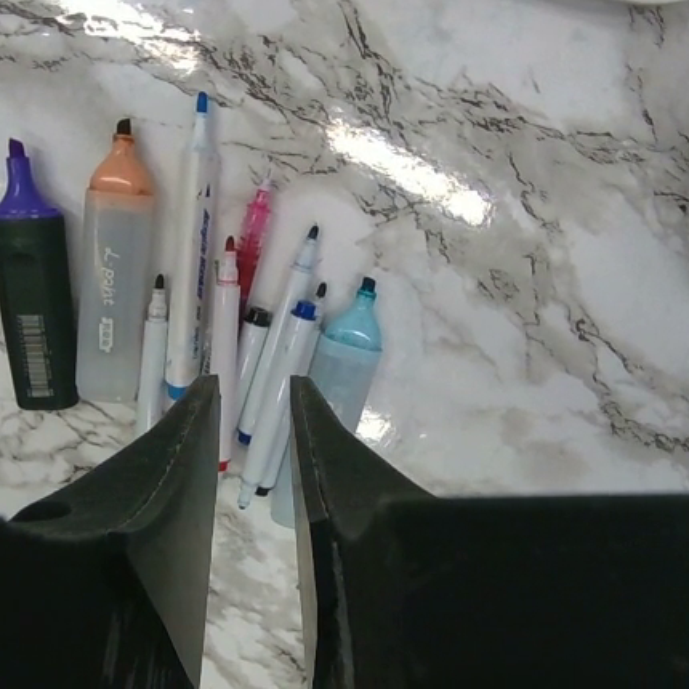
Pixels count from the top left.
1. Depth of the dark blue pen cap at [24, 201] from the viewer?
21.9 cm
2. What's the horizontal offset of the dark blue pen cap at [24, 201] from the tool tip in this view?
left: 8.2 cm
